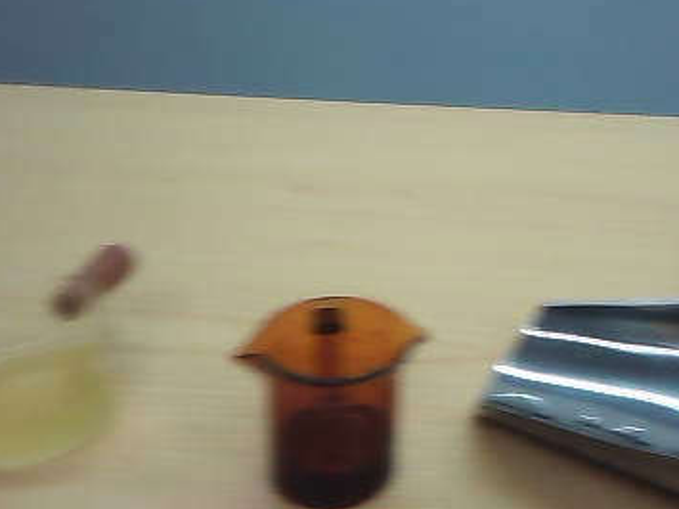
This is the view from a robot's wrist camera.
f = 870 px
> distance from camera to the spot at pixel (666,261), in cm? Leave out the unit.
50.0
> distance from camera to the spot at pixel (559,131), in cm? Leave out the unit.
69.8
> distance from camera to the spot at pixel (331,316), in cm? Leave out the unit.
35.0
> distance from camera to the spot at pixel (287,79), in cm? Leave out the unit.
186.0
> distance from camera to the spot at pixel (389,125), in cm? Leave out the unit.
70.9
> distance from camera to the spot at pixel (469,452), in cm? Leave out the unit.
35.9
